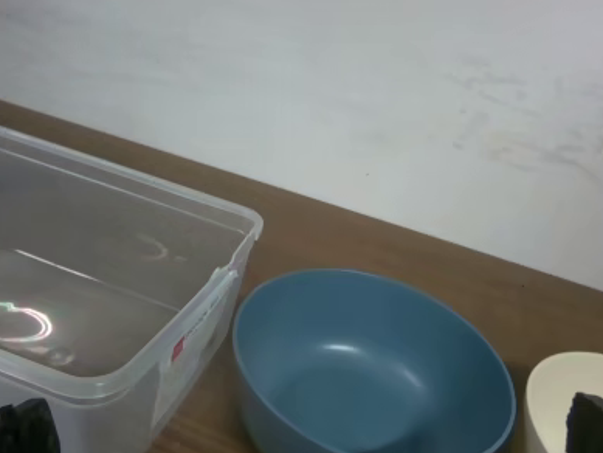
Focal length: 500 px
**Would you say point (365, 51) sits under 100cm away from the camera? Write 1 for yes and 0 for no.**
1

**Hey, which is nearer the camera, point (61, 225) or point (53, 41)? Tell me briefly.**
Point (61, 225), by the look of it.

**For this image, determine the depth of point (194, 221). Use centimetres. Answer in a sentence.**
I'd estimate 34.9cm.

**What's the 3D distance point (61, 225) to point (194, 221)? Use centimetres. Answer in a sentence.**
I get 11.8cm.

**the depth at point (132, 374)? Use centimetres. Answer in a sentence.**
It's 20.7cm away.

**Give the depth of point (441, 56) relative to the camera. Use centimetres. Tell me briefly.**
55.1cm, roughly.

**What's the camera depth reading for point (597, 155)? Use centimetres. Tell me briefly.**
Looks like 55.0cm.

